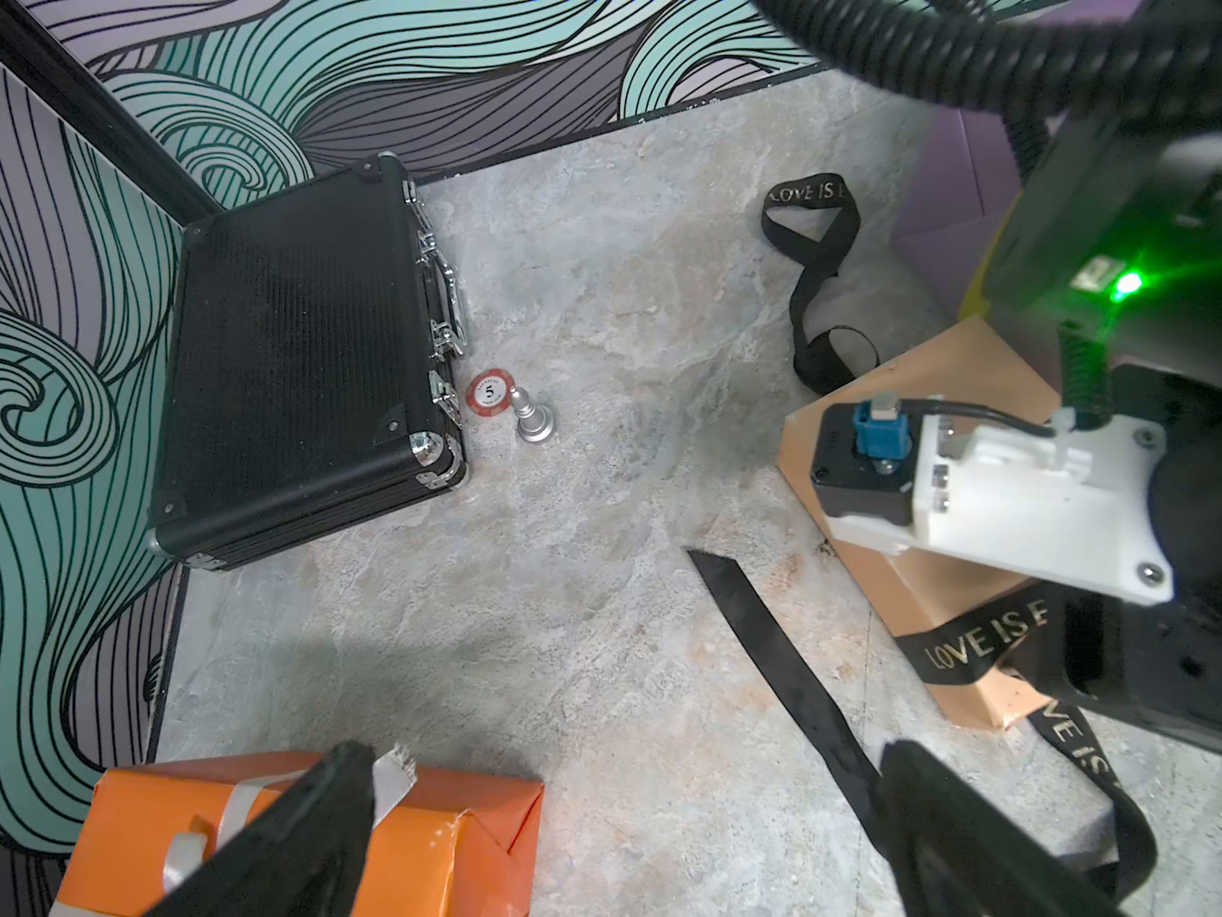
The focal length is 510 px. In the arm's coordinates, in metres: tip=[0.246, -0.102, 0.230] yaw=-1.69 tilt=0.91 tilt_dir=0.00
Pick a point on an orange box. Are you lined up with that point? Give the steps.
Orange box: at (457, 842)
Where the gripper would land, going straight down: (684, 734)
Gap right in the picture ≈ -0.087 m
Gap up in the picture ≈ -0.034 m
Picture right, in the arm's axes = (cos(yaw), sin(yaw)) = (cos(-1.69), sin(-1.69)) = (-0.119, -0.993)
Picture up, in the arm's axes = (-sin(yaw), cos(yaw)) = (0.993, -0.119)
Move = gap right × picture right + gap up × picture up = -0.087 × (-0.119, -0.993) + (-0.034) × (0.993, -0.119) = (-0.023, 0.090) m
Target = tip + move = (0.246, -0.102) + (-0.023, 0.090) = (0.223, -0.012) m
Length of the move = √((-0.023)² + 0.090²) = 0.093 m
Lined up (within 0.02 m)? 0.093 ≥ 0.02, so no
